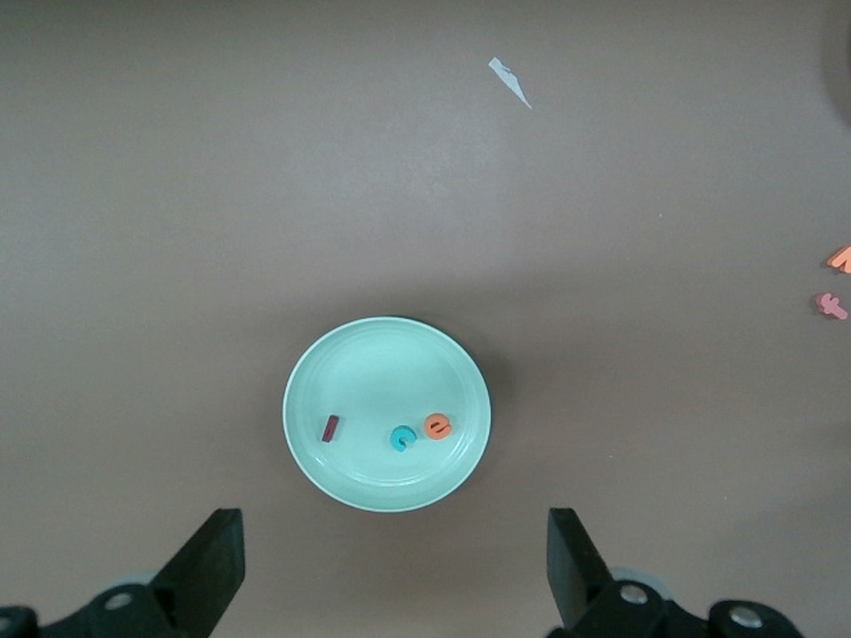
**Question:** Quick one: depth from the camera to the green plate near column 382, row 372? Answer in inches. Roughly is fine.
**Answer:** 20 inches

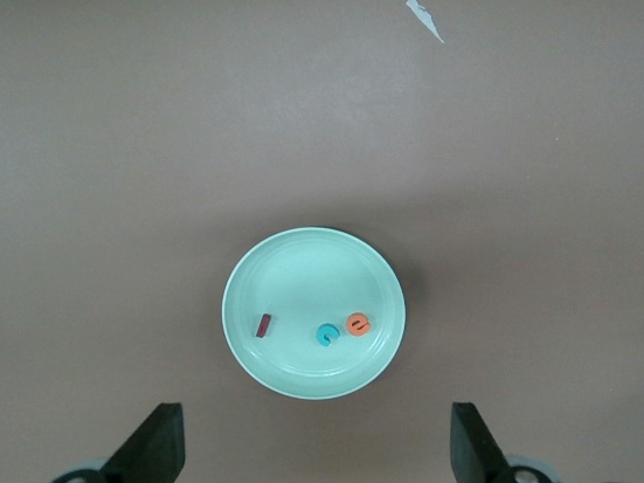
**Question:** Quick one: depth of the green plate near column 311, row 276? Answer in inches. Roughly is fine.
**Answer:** 20 inches

